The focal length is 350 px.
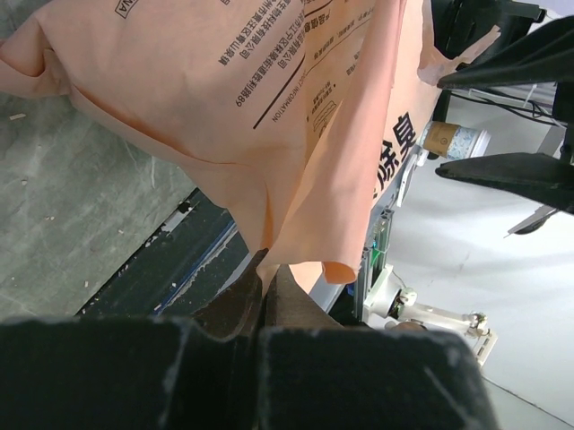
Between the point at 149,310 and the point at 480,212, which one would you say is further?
the point at 480,212

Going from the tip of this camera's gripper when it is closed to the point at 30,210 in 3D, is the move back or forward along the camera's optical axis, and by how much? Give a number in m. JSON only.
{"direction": "forward", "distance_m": 0.030}

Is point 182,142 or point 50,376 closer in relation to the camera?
point 50,376

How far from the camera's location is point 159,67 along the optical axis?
0.128 metres

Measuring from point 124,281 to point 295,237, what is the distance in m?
0.184

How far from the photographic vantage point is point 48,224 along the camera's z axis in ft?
0.622

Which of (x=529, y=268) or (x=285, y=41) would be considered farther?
(x=529, y=268)

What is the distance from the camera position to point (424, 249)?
1462 mm

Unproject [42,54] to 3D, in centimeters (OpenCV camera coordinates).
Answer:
(-9.0, -6.0, 12.8)

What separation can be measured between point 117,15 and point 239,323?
115mm

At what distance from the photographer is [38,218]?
0.184 metres

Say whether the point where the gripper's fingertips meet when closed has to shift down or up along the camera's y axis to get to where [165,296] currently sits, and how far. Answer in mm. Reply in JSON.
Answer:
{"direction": "down", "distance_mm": 49}

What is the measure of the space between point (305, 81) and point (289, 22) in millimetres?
23

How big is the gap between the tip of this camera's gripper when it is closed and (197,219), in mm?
157

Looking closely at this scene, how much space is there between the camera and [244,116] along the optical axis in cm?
14.1

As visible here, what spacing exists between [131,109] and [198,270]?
0.202 metres

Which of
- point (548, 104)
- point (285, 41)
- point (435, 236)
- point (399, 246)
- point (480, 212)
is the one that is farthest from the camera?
point (399, 246)

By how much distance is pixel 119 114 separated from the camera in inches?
5.31

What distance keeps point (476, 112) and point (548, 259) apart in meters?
0.614

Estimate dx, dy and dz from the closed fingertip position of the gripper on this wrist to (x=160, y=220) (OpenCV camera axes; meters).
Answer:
(-0.086, -0.015, 0.108)

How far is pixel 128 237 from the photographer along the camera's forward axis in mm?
240

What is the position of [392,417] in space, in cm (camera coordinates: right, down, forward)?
(0.9, 1.7, 2.9)

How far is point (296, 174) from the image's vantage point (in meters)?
0.140

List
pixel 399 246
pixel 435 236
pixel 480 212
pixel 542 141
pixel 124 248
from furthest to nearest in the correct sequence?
1. pixel 399 246
2. pixel 435 236
3. pixel 480 212
4. pixel 542 141
5. pixel 124 248

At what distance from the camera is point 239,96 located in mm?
139

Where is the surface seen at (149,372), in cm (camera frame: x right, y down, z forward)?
(-1.2, 1.4, 3.1)

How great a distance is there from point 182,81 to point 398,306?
1.001 metres
